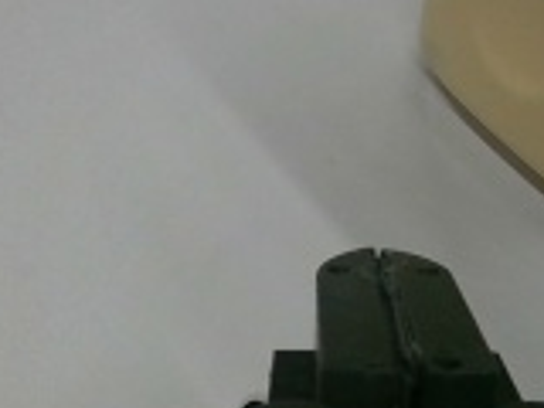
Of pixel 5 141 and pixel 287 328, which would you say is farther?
pixel 5 141

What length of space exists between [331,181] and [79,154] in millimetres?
63

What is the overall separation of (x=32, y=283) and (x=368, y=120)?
0.093 m

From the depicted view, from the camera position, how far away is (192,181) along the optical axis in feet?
0.600

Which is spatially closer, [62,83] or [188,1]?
[62,83]

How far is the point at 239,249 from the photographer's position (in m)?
0.170

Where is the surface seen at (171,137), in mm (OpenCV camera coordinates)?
(-25, -17, 192)

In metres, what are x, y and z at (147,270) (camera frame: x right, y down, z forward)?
(-0.028, 0.015, 0.167)

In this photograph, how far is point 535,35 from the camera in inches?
6.13

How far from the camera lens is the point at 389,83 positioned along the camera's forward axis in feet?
0.671

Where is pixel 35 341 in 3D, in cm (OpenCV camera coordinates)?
(-5.0, 2.9, 15.6)

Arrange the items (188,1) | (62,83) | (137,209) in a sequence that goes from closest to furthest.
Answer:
1. (137,209)
2. (62,83)
3. (188,1)

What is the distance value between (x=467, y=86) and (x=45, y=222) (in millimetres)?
107

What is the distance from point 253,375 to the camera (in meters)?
0.150

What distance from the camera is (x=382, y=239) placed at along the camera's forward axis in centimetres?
17.2

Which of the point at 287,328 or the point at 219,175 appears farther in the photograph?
the point at 219,175

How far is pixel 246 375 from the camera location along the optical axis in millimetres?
151

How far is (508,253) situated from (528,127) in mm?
29

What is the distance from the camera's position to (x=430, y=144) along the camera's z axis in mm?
191

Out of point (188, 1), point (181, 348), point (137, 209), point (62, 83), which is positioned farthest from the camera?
point (188, 1)

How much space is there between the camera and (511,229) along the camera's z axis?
0.174 meters

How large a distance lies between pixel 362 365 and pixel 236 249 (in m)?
0.097

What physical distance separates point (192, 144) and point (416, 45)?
0.237 ft
